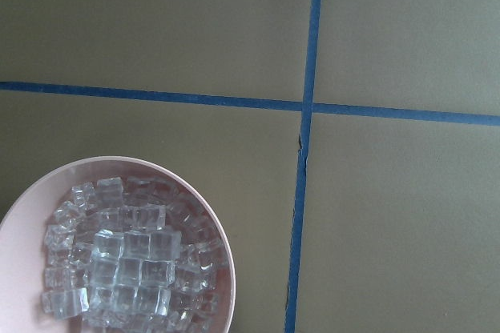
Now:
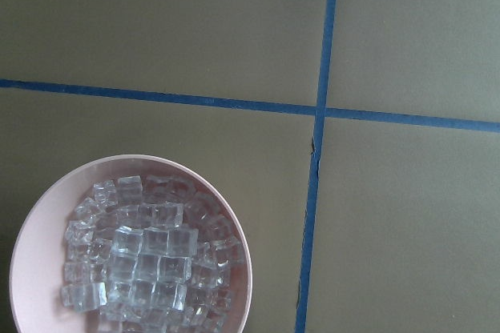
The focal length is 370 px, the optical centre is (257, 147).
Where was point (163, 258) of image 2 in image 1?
[144, 262]
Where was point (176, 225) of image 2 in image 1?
[159, 227]
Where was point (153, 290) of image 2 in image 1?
[135, 295]
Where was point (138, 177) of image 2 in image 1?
[118, 178]
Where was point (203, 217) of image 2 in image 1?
[186, 219]
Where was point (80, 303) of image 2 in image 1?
[61, 310]
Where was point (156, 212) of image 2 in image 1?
[137, 215]
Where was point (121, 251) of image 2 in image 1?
[102, 256]
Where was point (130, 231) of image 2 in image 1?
[110, 235]
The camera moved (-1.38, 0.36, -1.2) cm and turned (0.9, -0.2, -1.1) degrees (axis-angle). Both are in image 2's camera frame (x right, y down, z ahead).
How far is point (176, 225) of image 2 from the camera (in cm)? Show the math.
Same point in image 1: (159, 227)
Lens distortion: small
Corrected for the turn = (159, 227) rotated by (-0.9, 0.2, 1.1) degrees = (158, 231)
Shift in x = 158 - 176 = -18 px
Pixels from centre = 158 - 257 = -99 px
Depth = (focal length * move right - pixels from centre * move ahead) / shift = (370 * (-1.38) - (-99) * (-1.2)) / (-18) = (-510.6 - 118.8) / (-18) = -629.4 / (-18) = 35.0 cm
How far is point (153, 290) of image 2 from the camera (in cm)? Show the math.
Same point in image 1: (135, 295)
Lens distortion: small
Corrected for the turn = (135, 295) rotated by (-0.9, 0.2, 1.1) degrees = (133, 299)
Shift in x = 133 - 153 = -20 px
Pixels from centre = 133 - 257 = -124 px
Depth = (focal length * move right - pixels from centre * move ahead) / shift = (370 * (-1.38) - (-124) * (-1.2)) / (-20) = (-510.6 - 148.8) / (-20) = -659.4 / (-20) = 33.0 cm
